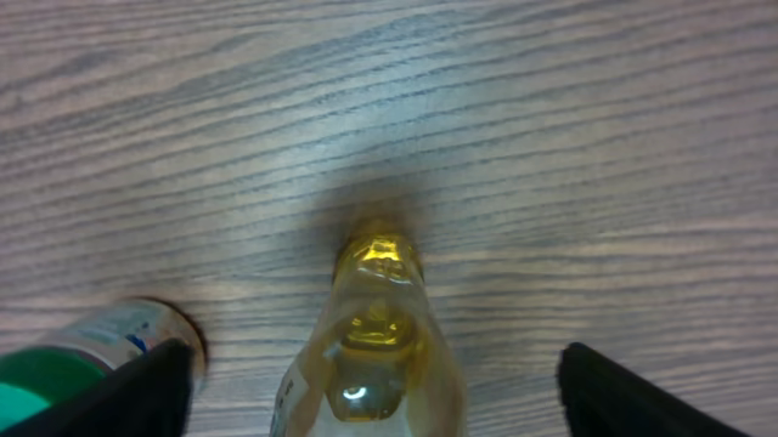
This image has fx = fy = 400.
Q1. how should u move the fingers to reach the green lid seen at [46, 374] (side, height, depth)
(in m) Tell me briefly.
A1. Estimate: 0.114m to the left, 0.032m down and 0.025m forward.

